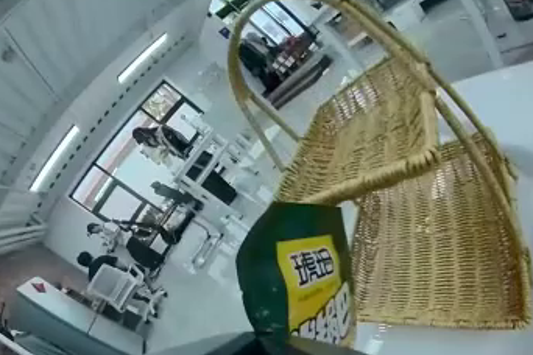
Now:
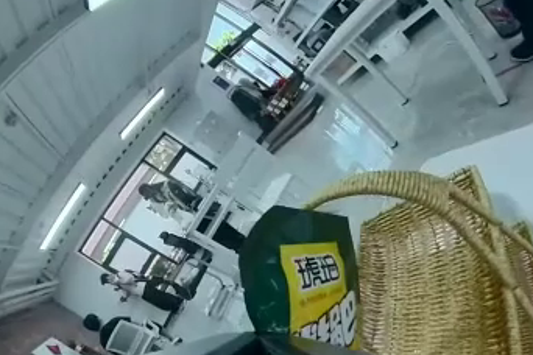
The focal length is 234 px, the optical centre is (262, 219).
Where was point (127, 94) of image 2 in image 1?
[128, 36]
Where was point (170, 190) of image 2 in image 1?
[164, 135]
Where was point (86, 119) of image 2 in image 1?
[84, 60]
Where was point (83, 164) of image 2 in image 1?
[78, 105]
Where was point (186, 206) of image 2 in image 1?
[178, 152]
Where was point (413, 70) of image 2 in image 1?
[424, 41]
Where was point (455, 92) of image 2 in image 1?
[460, 64]
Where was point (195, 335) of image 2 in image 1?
[178, 282]
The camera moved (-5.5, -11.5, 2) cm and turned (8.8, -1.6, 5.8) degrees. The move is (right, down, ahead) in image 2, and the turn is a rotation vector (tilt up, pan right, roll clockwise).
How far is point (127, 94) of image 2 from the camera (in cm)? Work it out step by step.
Same point in image 1: (128, 36)
Lens distortion: too large to triangulate
Depth by eye ≈ 318.7 cm
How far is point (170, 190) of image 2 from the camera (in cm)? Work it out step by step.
Same point in image 1: (164, 135)
Lens distortion: too large to triangulate
Depth by eye ≈ 256.4 cm
